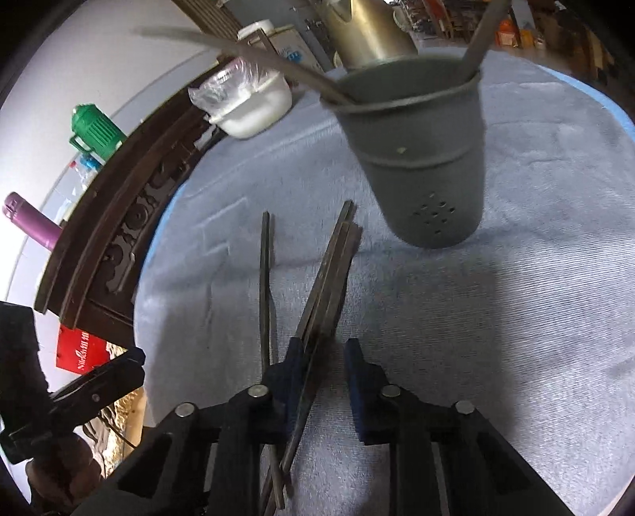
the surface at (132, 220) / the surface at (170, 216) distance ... 10.1 cm
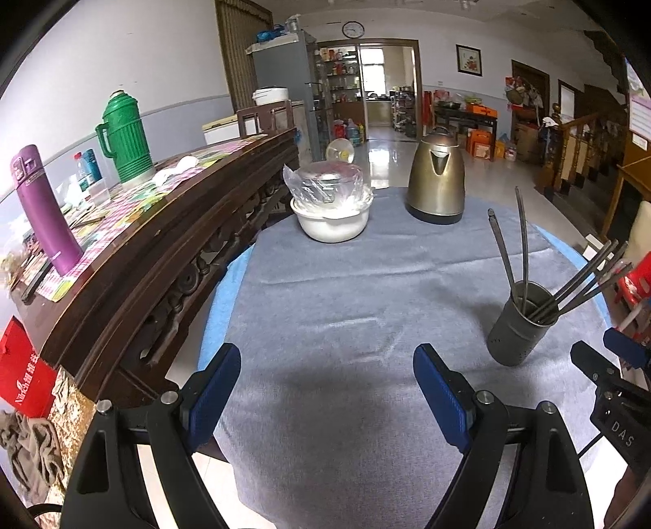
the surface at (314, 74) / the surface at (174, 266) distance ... 312.4 cm
